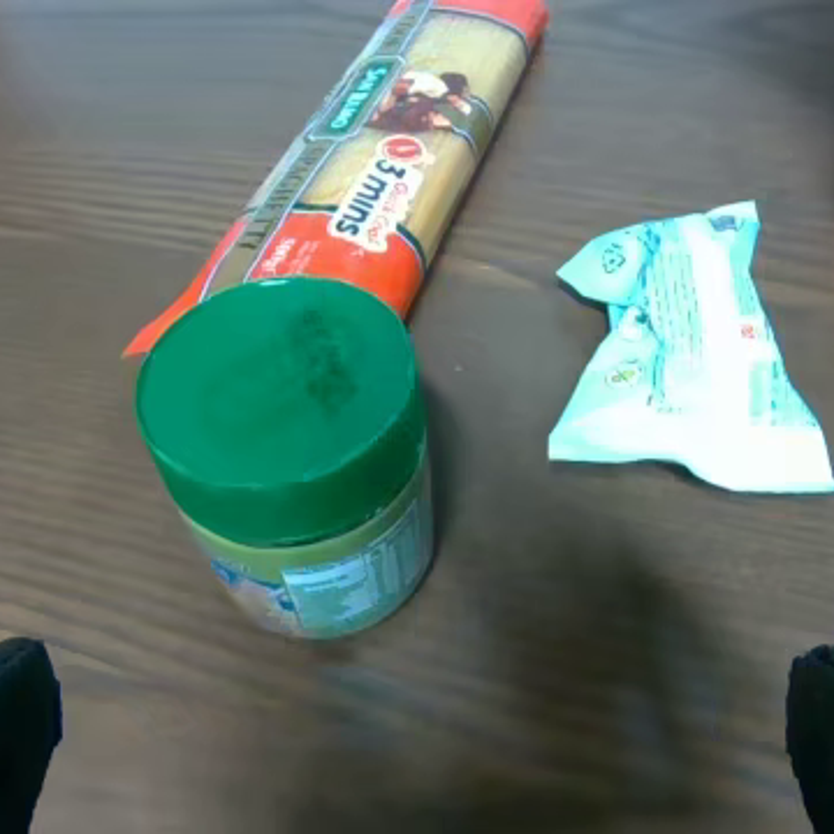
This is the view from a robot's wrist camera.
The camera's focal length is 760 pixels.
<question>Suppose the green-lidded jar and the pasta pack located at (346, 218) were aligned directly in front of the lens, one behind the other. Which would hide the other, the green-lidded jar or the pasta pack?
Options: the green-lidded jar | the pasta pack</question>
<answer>the green-lidded jar</answer>
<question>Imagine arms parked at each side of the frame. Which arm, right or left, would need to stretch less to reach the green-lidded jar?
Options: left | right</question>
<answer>left</answer>
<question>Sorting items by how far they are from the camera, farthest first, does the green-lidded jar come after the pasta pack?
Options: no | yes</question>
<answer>yes</answer>
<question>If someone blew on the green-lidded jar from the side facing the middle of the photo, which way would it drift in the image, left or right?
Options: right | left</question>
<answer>left</answer>
